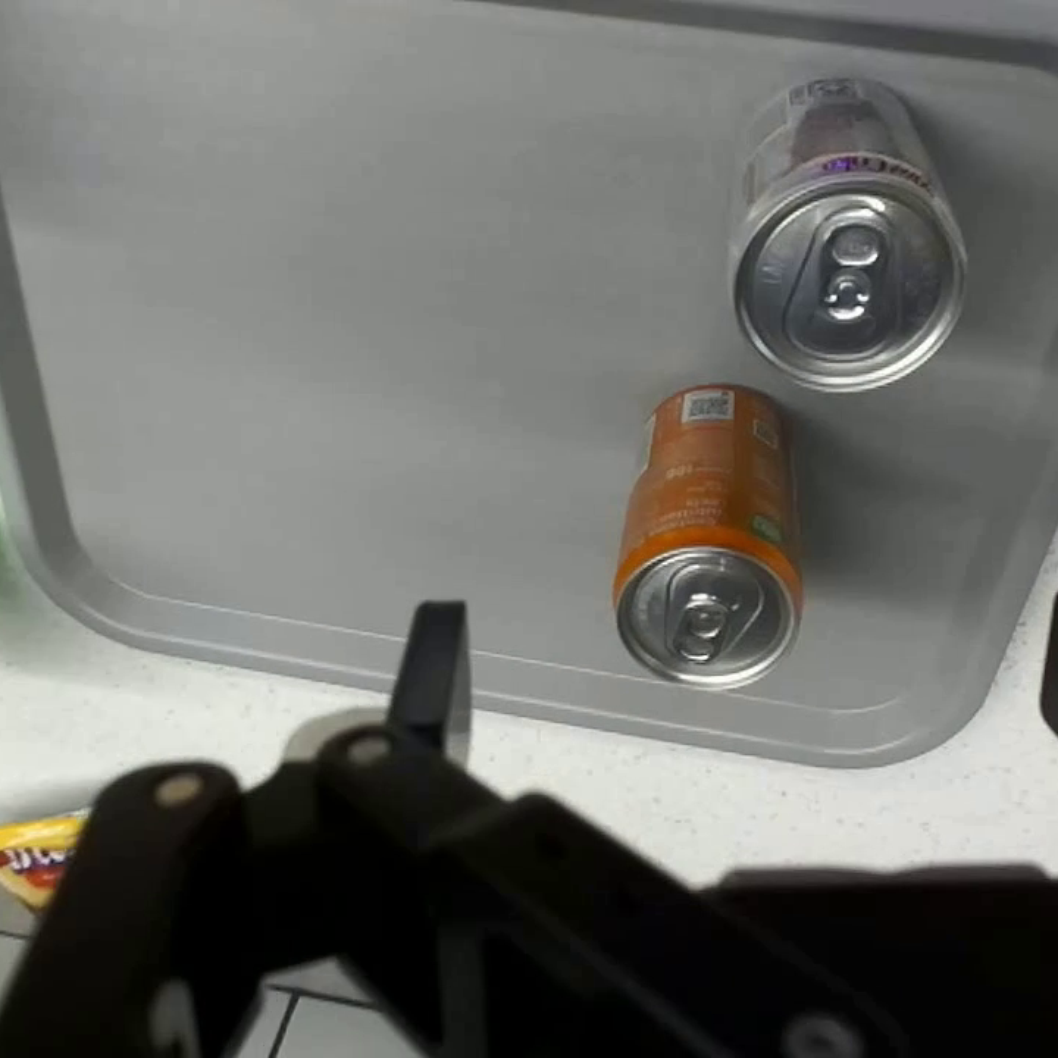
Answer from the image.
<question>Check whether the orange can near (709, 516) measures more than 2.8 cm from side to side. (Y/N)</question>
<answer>Y</answer>
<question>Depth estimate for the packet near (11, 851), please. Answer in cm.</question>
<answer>59.0</answer>
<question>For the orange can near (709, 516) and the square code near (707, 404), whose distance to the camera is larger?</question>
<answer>square code</answer>
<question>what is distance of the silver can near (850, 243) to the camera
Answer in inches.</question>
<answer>9.8</answer>
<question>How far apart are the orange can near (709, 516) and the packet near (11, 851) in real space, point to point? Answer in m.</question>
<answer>0.478</answer>
